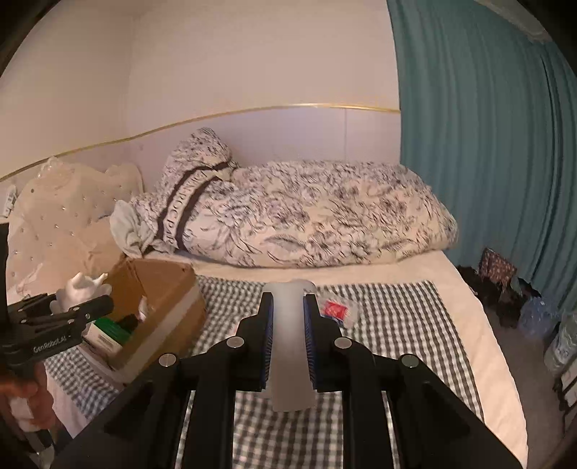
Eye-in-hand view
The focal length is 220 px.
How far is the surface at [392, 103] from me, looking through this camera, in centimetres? 101.4 cm
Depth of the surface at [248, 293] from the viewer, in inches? 22.8 in
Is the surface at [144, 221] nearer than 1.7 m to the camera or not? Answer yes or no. yes
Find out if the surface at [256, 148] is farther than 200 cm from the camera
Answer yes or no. no
